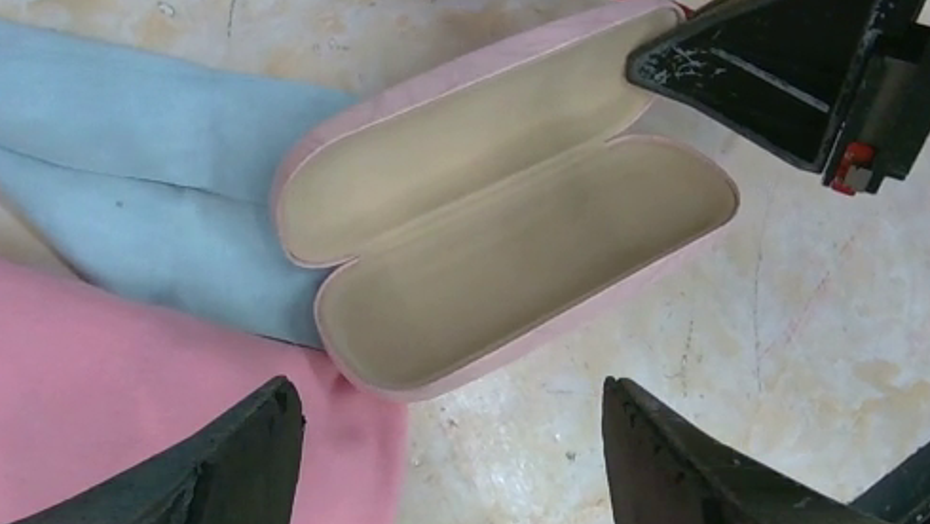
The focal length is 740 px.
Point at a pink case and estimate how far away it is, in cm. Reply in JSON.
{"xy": [479, 205], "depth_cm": 27.3}
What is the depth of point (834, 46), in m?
0.225
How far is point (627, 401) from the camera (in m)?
0.130
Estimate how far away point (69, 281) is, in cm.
21.4
